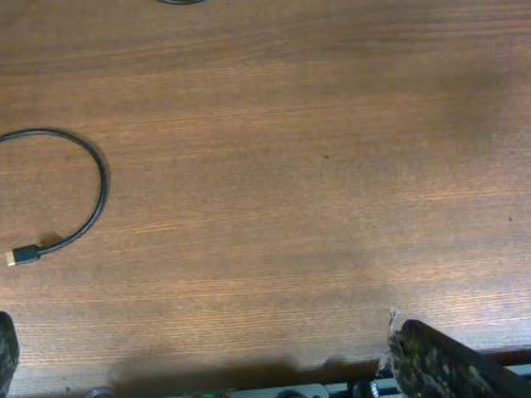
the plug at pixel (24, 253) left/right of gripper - left
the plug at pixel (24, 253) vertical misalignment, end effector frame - 5.4 in down
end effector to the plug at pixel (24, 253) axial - 9.3 in
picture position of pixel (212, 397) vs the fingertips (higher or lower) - lower
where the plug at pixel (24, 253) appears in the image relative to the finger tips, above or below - above
